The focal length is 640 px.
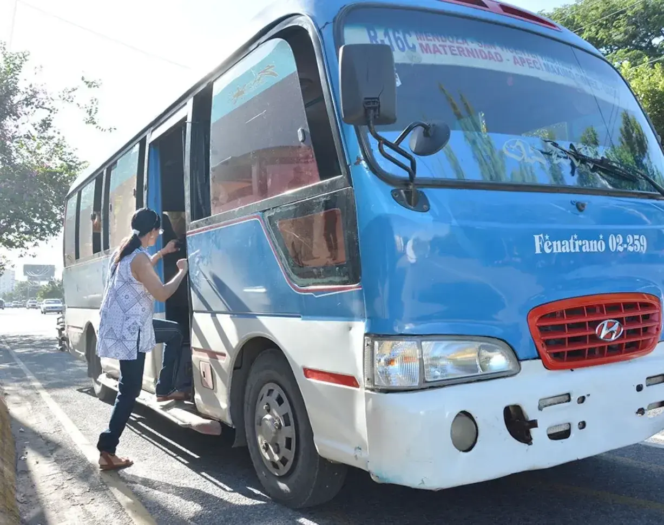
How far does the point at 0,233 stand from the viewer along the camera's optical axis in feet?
78.3

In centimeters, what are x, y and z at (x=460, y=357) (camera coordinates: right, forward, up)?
(57, 284, -42)

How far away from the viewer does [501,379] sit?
288cm

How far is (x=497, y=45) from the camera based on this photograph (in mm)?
3631

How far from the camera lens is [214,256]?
4328mm

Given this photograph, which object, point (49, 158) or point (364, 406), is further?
point (49, 158)

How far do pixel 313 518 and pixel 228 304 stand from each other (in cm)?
141

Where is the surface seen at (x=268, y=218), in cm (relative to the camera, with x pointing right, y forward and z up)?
(-37, 367, 25)

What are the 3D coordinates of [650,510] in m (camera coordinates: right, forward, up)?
(1.71, 3.42, -1.33)

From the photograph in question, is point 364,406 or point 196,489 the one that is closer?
point 364,406

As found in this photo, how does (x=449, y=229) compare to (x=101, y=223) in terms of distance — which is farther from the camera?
(x=101, y=223)

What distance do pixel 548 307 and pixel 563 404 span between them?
45 centimetres

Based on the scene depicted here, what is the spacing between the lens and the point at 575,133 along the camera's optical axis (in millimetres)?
3660

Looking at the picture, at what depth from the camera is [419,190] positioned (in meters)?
2.94

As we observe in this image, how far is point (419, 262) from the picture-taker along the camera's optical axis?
283cm

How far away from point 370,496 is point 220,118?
2.64m

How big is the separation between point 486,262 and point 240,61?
7.08 feet

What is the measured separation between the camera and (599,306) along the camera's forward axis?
3.17 metres

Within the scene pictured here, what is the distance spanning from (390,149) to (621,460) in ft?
9.47

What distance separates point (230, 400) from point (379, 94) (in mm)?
2267

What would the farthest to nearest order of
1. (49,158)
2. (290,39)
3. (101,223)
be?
(49,158) > (101,223) > (290,39)

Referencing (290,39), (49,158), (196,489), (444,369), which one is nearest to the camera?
(444,369)

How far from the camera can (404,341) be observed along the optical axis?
2801 mm
